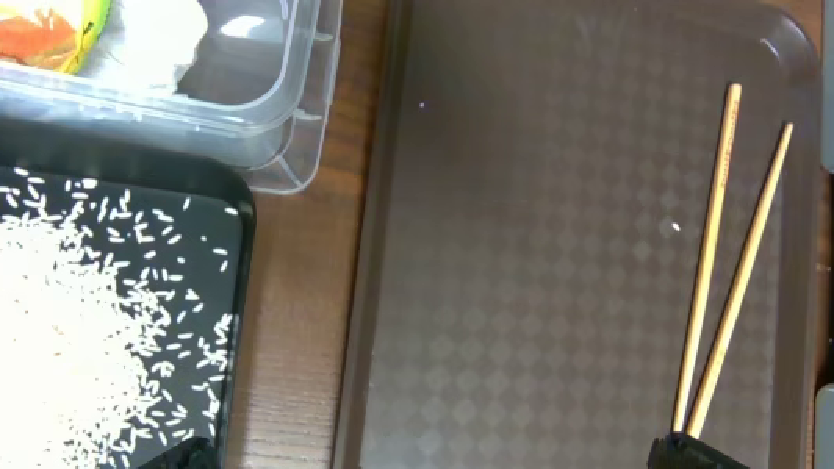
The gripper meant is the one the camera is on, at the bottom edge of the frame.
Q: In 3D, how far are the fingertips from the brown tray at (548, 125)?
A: 260 millimetres.
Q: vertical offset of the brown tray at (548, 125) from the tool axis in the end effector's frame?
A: Up: 22 millimetres.
